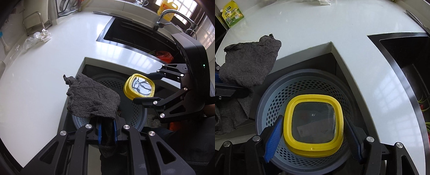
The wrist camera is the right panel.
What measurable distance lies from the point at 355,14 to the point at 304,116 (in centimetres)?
35.8

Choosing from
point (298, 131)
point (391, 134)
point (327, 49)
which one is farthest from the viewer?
point (327, 49)

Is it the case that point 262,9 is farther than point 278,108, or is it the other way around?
point 262,9

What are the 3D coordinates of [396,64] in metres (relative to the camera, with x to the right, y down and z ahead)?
(0.164, -0.052, 0.191)

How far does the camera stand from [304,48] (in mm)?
226

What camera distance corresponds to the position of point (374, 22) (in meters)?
0.263

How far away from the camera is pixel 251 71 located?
0.104m

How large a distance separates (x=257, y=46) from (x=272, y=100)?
0.203 meters

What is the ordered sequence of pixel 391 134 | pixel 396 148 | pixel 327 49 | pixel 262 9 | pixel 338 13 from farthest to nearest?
pixel 262 9 > pixel 338 13 > pixel 327 49 > pixel 391 134 > pixel 396 148

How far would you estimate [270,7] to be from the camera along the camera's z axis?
0.421 m

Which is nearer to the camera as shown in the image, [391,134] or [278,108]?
[391,134]

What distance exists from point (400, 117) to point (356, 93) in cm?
9.5

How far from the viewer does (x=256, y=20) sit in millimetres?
365

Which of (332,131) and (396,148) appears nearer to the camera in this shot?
(396,148)

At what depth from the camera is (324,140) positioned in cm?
9.5

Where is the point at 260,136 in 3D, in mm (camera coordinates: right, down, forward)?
(-50, 39, 69)

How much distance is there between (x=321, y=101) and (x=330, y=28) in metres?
0.218

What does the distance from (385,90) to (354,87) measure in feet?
0.195

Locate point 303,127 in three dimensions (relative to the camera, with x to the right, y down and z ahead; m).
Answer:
(-0.019, 0.041, 0.102)

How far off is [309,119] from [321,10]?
1.210 ft

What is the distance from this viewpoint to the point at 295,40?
24.4 cm

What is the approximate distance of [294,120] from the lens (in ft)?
0.348

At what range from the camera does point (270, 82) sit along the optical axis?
29.4cm
